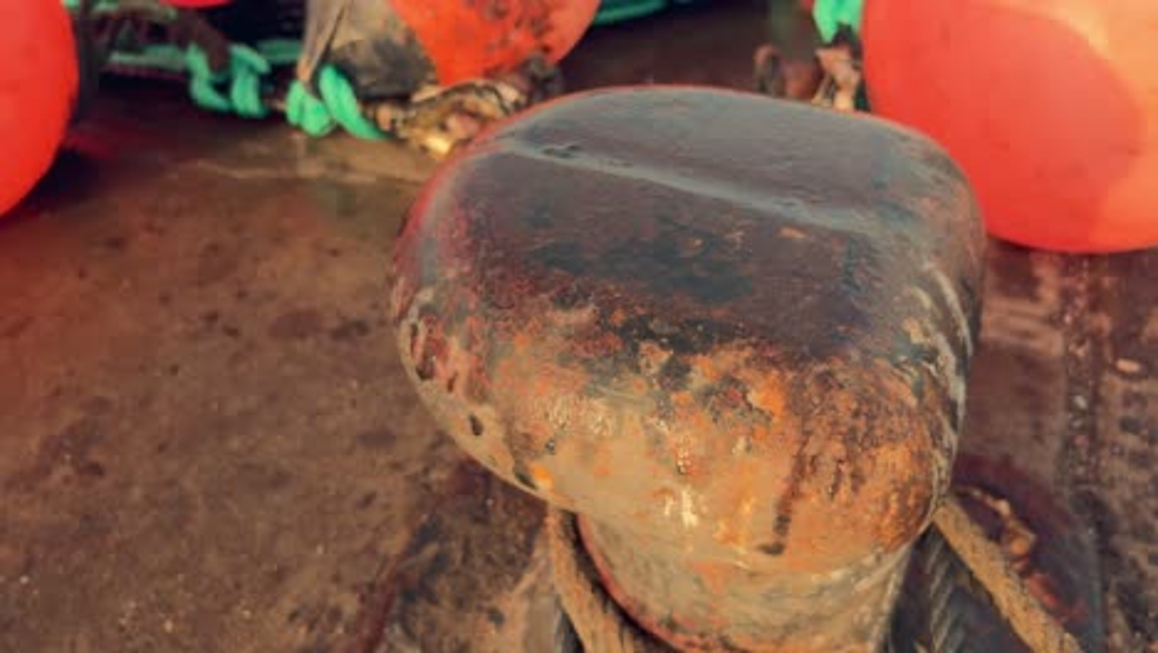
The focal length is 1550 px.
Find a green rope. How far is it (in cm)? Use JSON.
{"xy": [228, 82], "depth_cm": 240.1}
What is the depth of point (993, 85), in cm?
181.2
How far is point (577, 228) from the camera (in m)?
1.295
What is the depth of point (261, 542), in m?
1.796
